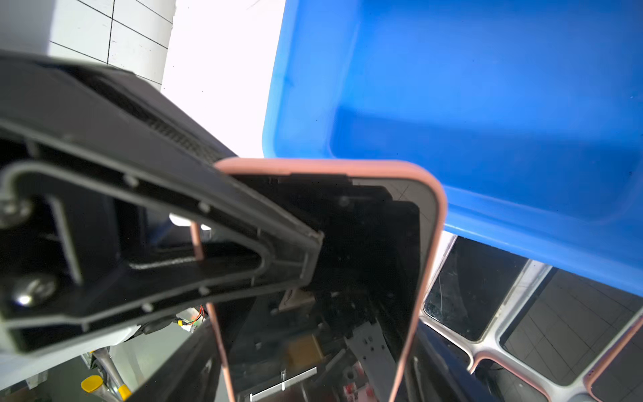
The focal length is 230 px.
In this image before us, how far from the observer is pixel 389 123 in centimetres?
31.9

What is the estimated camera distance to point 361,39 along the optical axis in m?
0.33

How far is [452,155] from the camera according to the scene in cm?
28.5

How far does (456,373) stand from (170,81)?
0.70 m

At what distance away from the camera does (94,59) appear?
473mm

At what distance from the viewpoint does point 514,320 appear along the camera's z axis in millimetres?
266

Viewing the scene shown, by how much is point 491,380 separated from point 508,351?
0.04 metres

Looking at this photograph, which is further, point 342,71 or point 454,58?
point 342,71

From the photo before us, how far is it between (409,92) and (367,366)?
1.016 feet

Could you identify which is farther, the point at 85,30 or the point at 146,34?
the point at 146,34

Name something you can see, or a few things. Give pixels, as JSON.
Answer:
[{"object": "phone", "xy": [383, 244]}]

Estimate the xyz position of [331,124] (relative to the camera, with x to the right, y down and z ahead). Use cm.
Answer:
(2.7, -11.4, 35.7)

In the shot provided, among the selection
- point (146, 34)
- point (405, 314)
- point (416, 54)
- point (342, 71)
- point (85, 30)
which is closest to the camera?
point (405, 314)

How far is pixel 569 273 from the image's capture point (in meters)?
0.24

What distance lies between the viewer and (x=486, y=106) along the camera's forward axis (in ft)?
0.88

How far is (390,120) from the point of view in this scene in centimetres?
31.8

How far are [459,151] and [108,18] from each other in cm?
70.3

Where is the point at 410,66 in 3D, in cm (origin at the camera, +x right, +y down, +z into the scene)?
(13.0, -17.0, 30.3)
